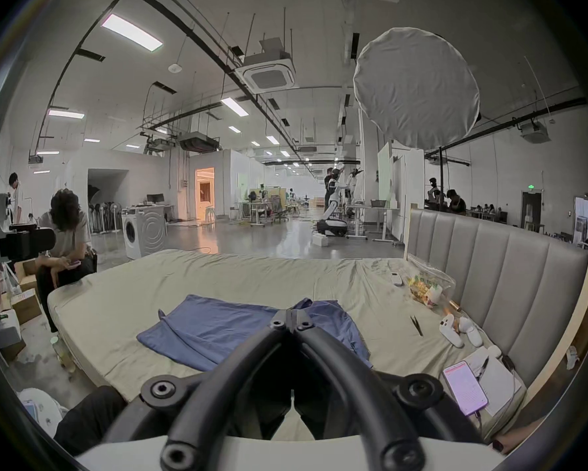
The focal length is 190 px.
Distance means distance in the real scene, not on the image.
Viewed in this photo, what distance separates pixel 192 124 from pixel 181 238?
5.350 m

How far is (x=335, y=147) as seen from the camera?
287.04 inches

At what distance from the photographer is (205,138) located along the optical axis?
19.745ft

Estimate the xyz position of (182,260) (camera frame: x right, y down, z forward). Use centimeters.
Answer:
(-77.0, 17.4, 113.6)

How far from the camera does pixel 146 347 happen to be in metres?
0.361

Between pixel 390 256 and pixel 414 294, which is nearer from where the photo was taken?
pixel 414 294

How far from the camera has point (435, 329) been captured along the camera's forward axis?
452 mm

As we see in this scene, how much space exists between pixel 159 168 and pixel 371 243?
8163mm

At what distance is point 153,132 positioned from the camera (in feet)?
16.264

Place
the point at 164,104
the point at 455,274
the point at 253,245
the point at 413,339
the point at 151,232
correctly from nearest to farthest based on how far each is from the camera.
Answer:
the point at 413,339
the point at 455,274
the point at 151,232
the point at 253,245
the point at 164,104

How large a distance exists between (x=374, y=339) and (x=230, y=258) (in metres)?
1.026

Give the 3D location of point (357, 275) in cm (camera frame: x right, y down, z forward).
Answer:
(33.9, 21.1, 94.6)

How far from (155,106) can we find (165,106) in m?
0.509

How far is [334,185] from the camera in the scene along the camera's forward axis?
162.11 inches

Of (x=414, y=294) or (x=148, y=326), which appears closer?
(x=148, y=326)

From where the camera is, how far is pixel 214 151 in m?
6.895

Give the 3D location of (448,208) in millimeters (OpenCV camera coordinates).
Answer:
(3211, -551, 3010)

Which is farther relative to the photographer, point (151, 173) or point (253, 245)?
point (151, 173)

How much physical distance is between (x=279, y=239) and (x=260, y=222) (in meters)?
2.331

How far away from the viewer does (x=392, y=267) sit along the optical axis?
3.337 ft

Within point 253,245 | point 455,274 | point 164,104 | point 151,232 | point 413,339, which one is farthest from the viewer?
point 164,104

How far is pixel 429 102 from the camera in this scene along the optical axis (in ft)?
2.393

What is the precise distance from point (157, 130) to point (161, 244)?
5683 mm
